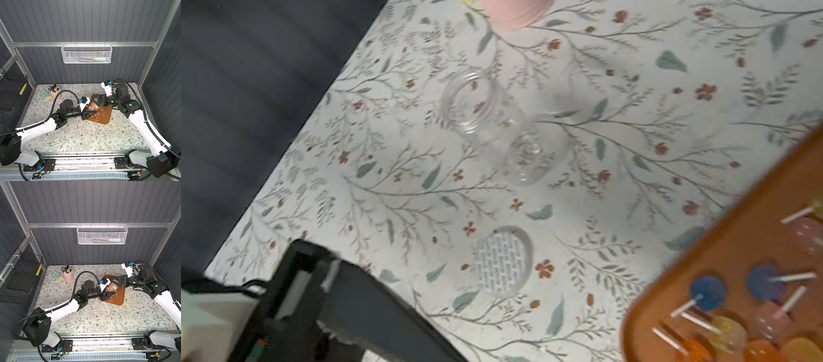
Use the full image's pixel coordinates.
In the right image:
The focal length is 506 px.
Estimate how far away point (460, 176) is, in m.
0.55
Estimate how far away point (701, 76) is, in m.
0.45
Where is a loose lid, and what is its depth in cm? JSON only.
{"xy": [502, 261], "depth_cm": 46.4}
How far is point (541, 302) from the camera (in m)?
0.43
